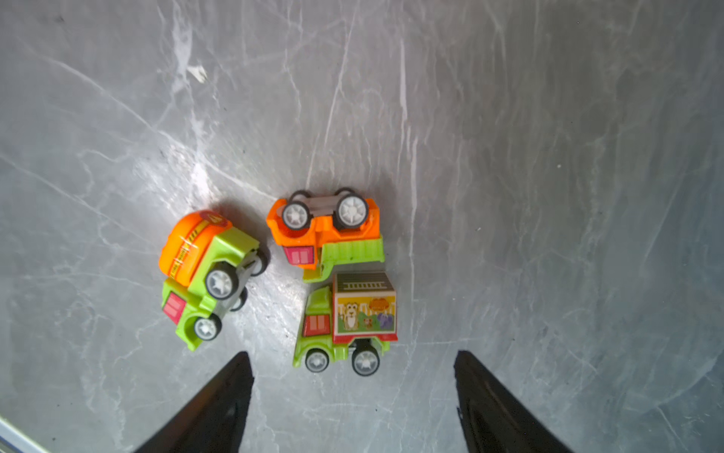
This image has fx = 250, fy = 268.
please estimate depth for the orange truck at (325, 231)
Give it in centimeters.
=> Looks like 10.7 cm.
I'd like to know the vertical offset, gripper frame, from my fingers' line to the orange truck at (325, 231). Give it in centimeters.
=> Looks like 3.7 cm up.
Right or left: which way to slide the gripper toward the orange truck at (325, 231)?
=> I'm going with left.
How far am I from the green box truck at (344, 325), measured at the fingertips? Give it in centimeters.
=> About 2.2 cm from the green box truck at (344, 325).
